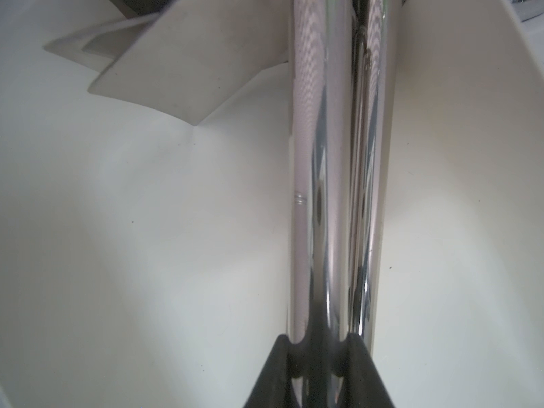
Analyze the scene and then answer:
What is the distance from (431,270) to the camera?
150 mm

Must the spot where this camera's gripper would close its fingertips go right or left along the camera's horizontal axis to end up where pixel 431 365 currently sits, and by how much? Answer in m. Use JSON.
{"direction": "right", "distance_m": 0.099}

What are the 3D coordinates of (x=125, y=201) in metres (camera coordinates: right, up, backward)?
(-0.114, 0.002, -0.196)

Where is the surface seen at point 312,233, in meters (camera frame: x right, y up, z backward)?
(0.015, -0.010, -0.081)

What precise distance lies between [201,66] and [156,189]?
0.324 feet

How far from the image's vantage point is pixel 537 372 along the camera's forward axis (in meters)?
0.13

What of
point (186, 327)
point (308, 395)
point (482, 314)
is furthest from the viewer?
point (186, 327)

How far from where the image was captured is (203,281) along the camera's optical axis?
0.18 meters

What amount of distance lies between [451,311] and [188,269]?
0.20m

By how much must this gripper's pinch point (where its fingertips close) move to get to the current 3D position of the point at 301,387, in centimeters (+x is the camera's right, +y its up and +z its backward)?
(-0.7, -0.1, 2.2)

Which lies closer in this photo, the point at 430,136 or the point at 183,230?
the point at 430,136

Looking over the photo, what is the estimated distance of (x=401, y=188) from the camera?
15.4 cm

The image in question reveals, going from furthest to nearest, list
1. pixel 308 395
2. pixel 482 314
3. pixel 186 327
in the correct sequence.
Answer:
pixel 186 327
pixel 482 314
pixel 308 395

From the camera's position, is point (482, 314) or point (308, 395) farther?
point (482, 314)

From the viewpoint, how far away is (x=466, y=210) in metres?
0.14

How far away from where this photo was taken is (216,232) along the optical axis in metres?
0.18

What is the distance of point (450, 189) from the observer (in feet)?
0.48

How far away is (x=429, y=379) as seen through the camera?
15.1 centimetres

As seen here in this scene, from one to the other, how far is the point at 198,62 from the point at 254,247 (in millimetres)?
114

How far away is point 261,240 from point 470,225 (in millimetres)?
148

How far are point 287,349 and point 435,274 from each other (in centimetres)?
13.2

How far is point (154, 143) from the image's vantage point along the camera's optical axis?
190mm

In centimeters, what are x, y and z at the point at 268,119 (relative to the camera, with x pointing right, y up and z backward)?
(-0.1, 5.8, -17.1)

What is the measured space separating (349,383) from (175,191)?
166 millimetres

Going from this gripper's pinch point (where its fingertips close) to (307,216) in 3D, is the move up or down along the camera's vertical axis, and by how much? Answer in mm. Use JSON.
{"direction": "up", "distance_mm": 49}

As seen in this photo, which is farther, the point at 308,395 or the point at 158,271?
the point at 158,271

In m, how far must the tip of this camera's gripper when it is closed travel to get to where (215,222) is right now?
0.11
